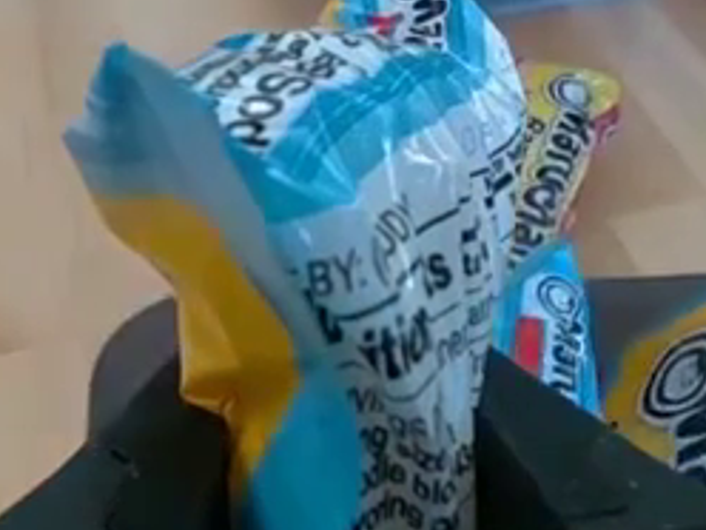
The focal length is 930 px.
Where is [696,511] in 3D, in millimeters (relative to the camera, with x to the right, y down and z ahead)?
(22, 16, 66)

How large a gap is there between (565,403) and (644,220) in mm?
289

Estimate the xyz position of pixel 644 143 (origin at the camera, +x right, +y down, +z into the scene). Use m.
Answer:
(0.114, -0.049, 0.384)

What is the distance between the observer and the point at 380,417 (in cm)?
7.4

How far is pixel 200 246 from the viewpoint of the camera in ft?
0.241

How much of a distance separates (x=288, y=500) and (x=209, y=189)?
2.6 centimetres

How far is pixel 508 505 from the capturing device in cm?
7.2

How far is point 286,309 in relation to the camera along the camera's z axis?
0.072 metres

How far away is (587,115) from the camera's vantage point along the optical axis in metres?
0.329

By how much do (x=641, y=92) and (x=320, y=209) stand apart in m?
0.364

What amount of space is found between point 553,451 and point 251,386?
24 millimetres

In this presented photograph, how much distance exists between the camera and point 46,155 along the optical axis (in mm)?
342

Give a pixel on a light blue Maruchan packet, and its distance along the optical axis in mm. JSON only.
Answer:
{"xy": [362, 192], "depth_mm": 72}

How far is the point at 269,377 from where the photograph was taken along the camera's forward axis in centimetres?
7.6

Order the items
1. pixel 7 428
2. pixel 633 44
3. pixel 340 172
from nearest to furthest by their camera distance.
1. pixel 340 172
2. pixel 7 428
3. pixel 633 44

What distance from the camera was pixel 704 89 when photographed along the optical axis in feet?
1.347

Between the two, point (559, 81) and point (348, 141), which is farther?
point (559, 81)

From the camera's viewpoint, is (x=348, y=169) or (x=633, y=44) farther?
(x=633, y=44)
